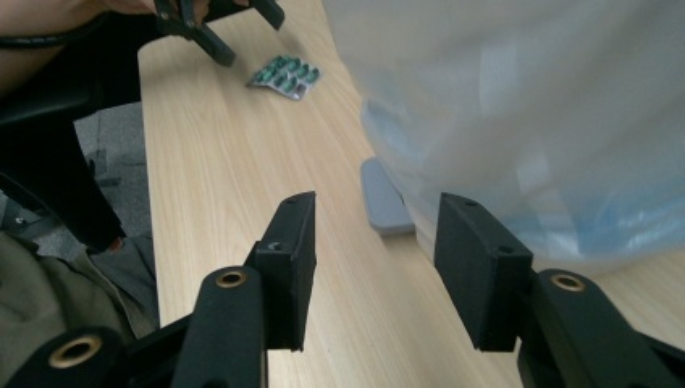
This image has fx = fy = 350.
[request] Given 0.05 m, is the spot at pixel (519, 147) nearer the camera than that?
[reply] nope
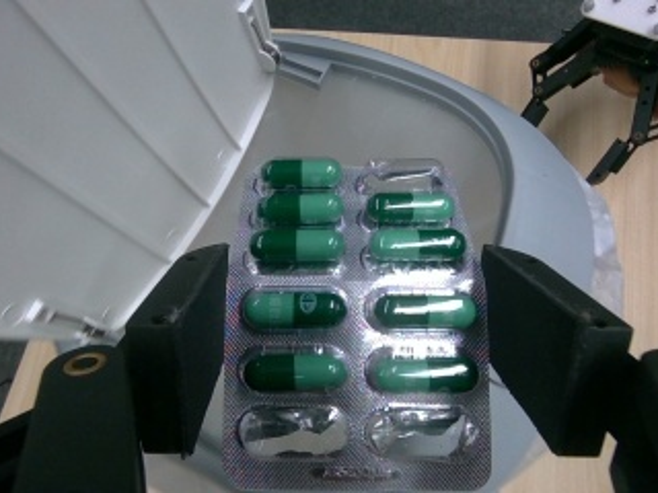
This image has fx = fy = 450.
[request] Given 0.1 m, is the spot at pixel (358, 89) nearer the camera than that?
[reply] nope
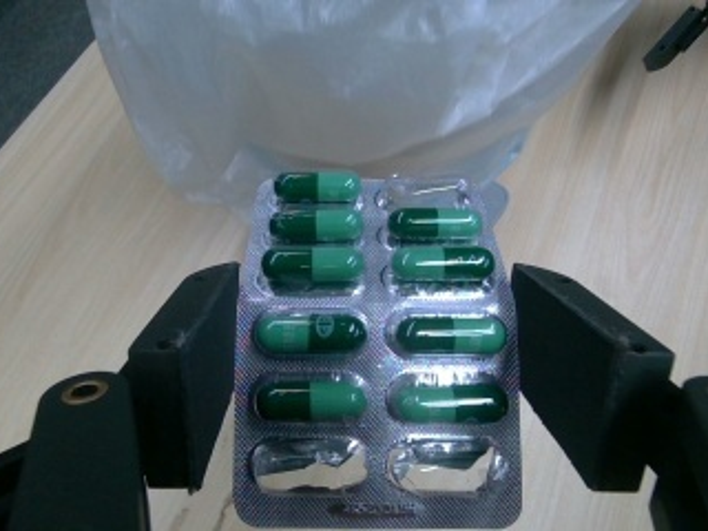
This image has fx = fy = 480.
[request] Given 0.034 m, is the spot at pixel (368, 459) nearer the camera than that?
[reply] nope
